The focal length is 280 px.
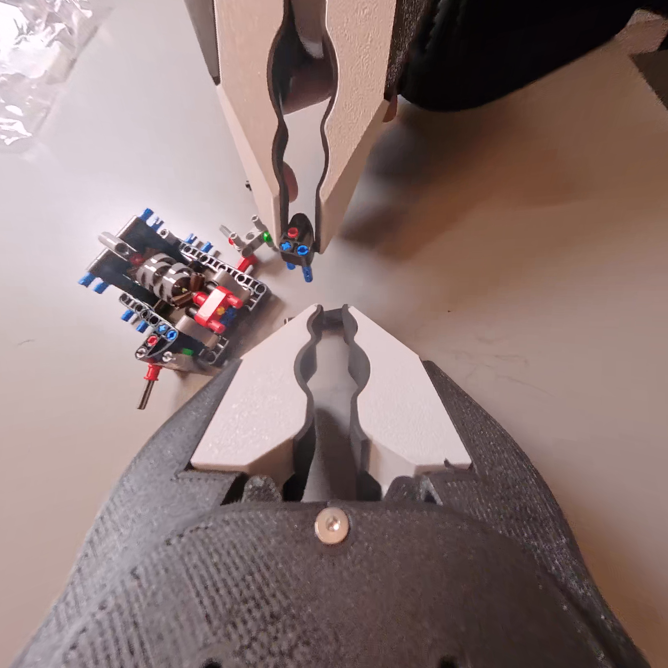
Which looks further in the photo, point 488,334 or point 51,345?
point 51,345

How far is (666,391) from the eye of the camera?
0.131 metres

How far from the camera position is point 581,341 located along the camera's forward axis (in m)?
0.142

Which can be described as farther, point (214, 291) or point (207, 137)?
point (207, 137)

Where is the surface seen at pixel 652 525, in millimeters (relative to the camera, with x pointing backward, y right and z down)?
(-116, 132, 79)

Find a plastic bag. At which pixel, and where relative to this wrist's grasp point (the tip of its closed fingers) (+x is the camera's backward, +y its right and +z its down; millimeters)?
[32,54], offset (-134, -308, -272)

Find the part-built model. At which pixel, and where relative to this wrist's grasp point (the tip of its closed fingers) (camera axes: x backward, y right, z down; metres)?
(177,289), offset (0.002, -0.084, -0.010)

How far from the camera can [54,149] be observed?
0.255 metres

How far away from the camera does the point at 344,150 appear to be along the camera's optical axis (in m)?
0.114

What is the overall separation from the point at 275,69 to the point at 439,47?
16.3cm

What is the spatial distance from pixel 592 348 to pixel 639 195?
0.102m

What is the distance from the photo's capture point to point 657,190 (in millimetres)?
162

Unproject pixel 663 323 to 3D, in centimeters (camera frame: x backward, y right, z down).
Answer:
(-14.0, 16.4, -0.5)

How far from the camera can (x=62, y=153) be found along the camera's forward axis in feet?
0.823

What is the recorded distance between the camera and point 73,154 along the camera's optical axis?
248 millimetres

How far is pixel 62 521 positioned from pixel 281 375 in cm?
16.4

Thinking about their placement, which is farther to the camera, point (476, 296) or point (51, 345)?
point (51, 345)

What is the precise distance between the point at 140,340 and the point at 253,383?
0.136 metres

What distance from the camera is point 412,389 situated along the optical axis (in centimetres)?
8.4
